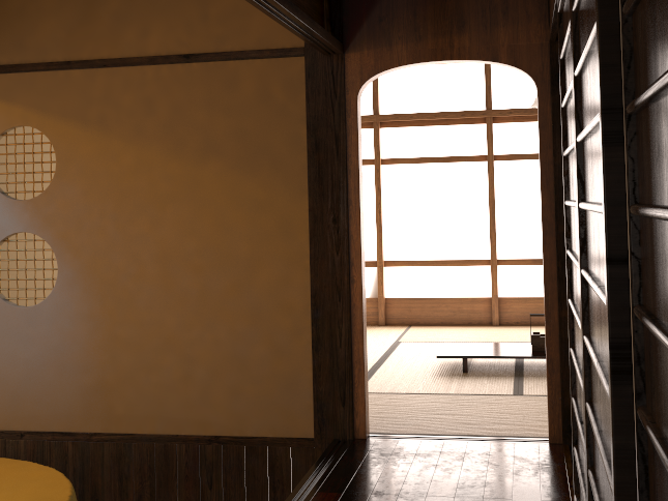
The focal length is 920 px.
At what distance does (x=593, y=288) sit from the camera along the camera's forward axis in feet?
7.14

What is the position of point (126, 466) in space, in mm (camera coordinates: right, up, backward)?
(-1121, -1163, -5110)

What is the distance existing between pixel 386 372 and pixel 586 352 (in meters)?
4.02

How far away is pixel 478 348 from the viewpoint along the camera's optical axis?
684 cm

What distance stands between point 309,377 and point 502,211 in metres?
8.45

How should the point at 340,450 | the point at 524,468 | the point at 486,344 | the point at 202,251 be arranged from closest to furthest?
the point at 524,468, the point at 340,450, the point at 202,251, the point at 486,344

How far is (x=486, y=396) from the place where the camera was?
5.75 metres

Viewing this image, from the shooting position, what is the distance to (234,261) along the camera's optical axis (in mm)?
4928

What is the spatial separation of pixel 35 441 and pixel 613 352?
4157 mm

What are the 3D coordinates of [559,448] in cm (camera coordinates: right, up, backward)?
(110, -96, -455)

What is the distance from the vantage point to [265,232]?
488 cm

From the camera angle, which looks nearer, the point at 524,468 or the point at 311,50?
the point at 524,468

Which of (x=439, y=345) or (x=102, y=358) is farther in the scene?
(x=439, y=345)

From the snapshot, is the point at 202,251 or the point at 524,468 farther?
the point at 202,251

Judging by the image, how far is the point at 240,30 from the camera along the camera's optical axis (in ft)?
15.9

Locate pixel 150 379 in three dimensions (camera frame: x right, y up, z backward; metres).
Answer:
(-0.99, -0.69, -5.06)

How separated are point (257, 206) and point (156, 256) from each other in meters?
0.63

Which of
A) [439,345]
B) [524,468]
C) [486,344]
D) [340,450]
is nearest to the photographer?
[524,468]

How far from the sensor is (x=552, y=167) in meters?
4.56

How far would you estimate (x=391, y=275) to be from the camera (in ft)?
42.9

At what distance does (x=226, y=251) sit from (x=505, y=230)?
8472 millimetres

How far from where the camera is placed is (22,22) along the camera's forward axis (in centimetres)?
511

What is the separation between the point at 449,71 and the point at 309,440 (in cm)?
900
